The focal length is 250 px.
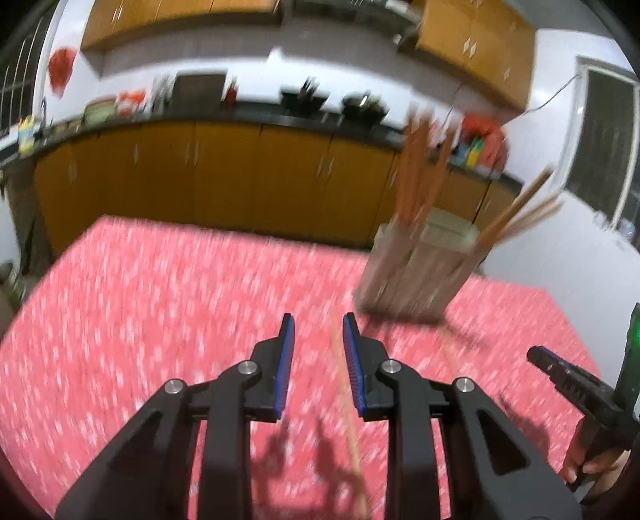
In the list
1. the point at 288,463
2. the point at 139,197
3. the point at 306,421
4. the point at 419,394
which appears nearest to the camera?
the point at 419,394

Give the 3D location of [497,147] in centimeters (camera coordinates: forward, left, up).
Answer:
(137.9, -138.2, 88.5)

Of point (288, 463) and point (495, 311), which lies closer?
point (288, 463)

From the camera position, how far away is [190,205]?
4.358 ft

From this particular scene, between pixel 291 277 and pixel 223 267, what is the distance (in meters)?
0.10

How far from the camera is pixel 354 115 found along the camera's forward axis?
1329 millimetres

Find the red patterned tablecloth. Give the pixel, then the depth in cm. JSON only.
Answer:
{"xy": [140, 320], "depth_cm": 23.1}

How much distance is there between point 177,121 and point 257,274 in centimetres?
123.7

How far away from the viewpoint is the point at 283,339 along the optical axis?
0.328 ft

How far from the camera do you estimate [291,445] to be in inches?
6.73

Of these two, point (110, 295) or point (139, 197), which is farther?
point (139, 197)

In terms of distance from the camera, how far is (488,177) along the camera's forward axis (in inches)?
53.38

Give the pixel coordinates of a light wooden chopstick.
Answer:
(347, 406)

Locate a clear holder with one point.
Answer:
(420, 268)

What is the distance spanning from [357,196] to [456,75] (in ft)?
4.45

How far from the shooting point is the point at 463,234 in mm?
281

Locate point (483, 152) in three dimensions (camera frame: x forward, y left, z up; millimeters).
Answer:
(1465, -1286, 848)

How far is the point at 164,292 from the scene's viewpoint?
0.904ft

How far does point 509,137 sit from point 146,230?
8.088ft

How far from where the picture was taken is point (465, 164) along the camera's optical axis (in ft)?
5.41
